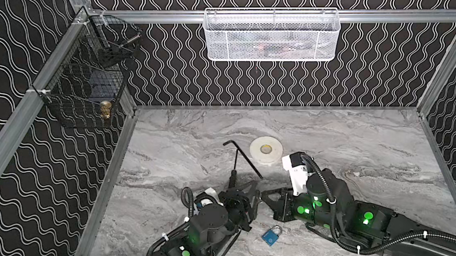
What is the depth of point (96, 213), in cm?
98.9
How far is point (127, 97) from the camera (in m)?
1.193
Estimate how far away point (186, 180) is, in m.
1.021
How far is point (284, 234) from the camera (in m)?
0.905
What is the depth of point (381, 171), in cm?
104.1
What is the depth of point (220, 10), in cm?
96.3
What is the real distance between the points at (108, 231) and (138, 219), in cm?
8.9
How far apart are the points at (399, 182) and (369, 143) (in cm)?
17.5
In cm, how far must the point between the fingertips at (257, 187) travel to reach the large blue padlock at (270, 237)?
20.6
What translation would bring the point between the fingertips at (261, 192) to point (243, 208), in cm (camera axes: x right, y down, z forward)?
-3.9, 2.8, -4.1
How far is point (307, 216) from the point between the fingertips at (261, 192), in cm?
14.5
